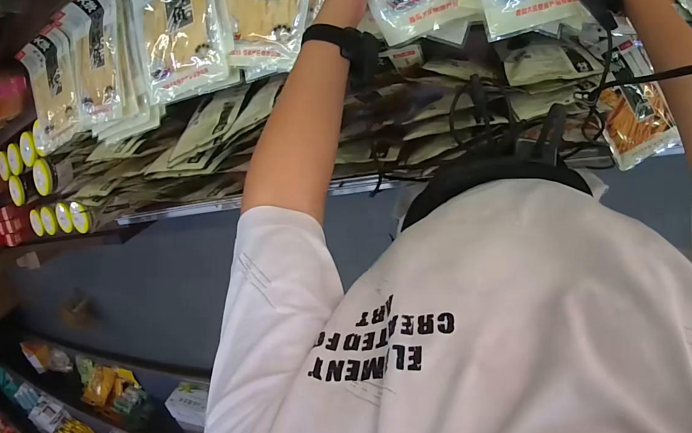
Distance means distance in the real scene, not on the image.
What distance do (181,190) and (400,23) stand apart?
0.519 meters

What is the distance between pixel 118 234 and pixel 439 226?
1.021 metres

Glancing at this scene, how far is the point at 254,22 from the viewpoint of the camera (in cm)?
52.3

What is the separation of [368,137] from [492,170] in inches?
10.29

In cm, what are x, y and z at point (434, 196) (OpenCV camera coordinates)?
(9.5, -2.2, 39.9)

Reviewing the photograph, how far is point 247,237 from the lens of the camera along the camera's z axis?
12.14 inches

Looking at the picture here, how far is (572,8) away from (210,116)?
2.080ft

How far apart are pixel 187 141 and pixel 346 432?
2.046ft

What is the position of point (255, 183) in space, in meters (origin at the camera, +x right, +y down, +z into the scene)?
(-0.082, -0.029, 0.335)

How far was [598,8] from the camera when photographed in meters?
0.305

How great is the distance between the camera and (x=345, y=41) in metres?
0.381

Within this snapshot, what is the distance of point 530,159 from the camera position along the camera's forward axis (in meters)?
0.383

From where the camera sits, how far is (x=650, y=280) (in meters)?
0.180

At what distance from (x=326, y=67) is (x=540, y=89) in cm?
31.7

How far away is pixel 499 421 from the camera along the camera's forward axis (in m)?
0.153

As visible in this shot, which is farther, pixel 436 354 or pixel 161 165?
pixel 161 165

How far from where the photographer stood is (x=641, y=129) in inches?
20.22

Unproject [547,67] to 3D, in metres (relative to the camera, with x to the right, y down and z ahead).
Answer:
(0.294, -0.224, 0.475)

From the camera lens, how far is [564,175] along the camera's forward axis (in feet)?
1.221

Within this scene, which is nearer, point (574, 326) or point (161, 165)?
point (574, 326)
